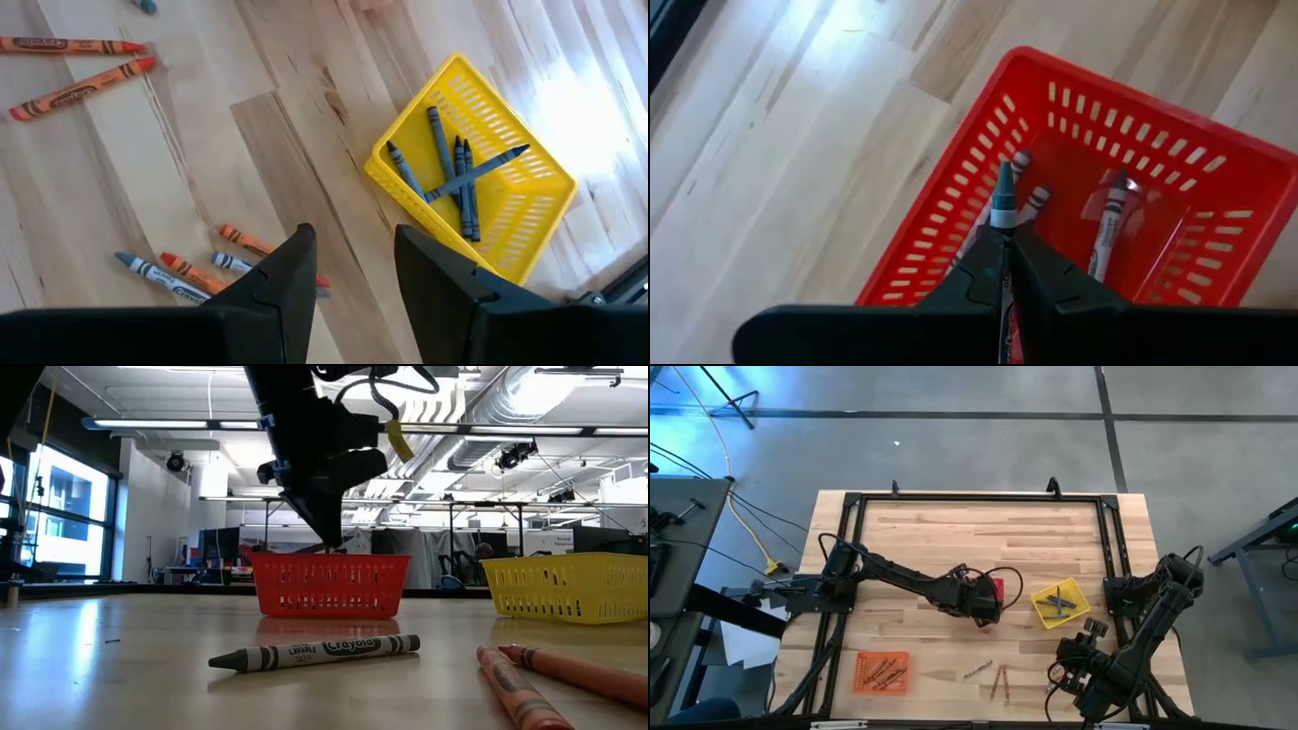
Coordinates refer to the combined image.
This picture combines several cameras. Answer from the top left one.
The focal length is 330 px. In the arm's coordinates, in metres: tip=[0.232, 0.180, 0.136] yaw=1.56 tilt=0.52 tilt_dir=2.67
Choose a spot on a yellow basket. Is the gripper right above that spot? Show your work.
Yellow basket: pixel (486, 193)
Where the gripper would land: (297, 224)
Gap right in the image ≈ 0.179 m
Gap up in the image ≈ 0.030 m
Image right, in the arm's axes = (cos(yaw), sin(yaw)) = (cos(1.56), sin(1.56)) = (0.011, 1.000)
Image up, in the arm's axes = (-sin(yaw), cos(yaw)) = (-1.000, 0.011)
Move = gap right × image right + gap up × image up = 0.179 × (0.011, 1.000) + 0.030 × (-1.000, 0.011) = (-0.028, 0.179) m
Target = tip + move = (0.232, 0.180) + (-0.028, 0.179) = (0.204, 0.359) m
Length of the move = √((-0.028)² + 0.179²) = 0.181 m
Lined up (within 0.02 m)? 0.181 ≥ 0.02, so no
